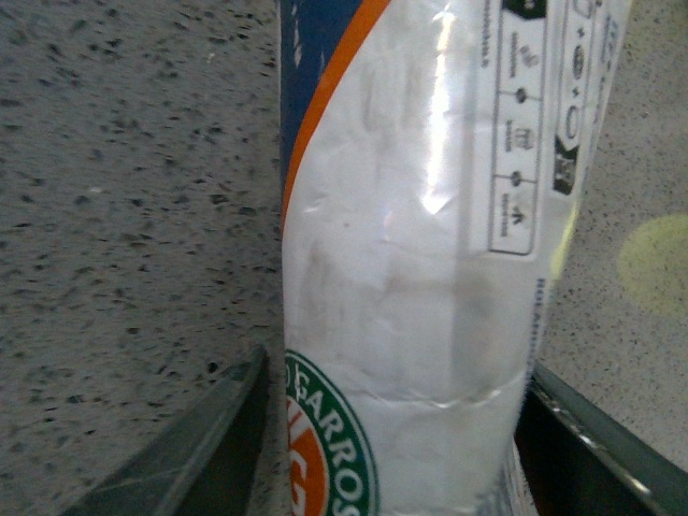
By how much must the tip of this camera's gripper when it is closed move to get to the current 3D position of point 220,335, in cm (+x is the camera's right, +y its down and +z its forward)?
(-3.9, -0.4, 0.9)

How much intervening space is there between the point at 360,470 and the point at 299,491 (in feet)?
0.050

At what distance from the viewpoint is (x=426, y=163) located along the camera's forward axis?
0.060m

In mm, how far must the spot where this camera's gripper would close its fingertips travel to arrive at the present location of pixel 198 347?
45

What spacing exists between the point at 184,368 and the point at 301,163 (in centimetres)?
6.5

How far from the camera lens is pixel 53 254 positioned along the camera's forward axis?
0.301ft

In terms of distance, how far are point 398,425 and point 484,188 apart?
3.7cm

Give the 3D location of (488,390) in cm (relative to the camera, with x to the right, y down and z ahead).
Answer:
(2.2, 1.9, 6.4)

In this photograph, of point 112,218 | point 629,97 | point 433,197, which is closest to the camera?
point 433,197

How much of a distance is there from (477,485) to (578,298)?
5.61 inches

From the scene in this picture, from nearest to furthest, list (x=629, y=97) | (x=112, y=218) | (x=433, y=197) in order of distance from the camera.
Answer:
1. (x=433, y=197)
2. (x=112, y=218)
3. (x=629, y=97)

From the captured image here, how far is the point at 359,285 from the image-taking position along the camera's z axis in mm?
64

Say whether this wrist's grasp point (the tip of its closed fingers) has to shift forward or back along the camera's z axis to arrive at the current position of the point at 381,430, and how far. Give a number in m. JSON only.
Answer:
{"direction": "back", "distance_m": 0.036}

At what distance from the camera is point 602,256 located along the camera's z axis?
18.9 centimetres

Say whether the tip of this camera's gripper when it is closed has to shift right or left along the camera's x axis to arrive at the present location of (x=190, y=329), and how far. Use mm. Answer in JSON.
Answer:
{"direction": "left", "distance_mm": 46}

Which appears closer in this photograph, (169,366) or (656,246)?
(169,366)

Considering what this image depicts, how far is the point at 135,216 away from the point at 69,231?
0.014 metres

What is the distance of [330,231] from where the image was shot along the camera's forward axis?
0.214 ft

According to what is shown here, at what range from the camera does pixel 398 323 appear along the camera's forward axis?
62mm

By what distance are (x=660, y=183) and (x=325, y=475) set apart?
226 millimetres

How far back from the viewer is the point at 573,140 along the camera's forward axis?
0.064 metres

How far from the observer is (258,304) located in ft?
0.373

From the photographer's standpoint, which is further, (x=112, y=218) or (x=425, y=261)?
(x=112, y=218)

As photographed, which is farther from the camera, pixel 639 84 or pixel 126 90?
pixel 639 84

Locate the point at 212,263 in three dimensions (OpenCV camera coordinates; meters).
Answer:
(-0.033, 0.000, 0.108)

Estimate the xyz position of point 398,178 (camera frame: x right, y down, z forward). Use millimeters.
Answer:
(8, -12, 61)

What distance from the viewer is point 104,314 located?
9.7 cm
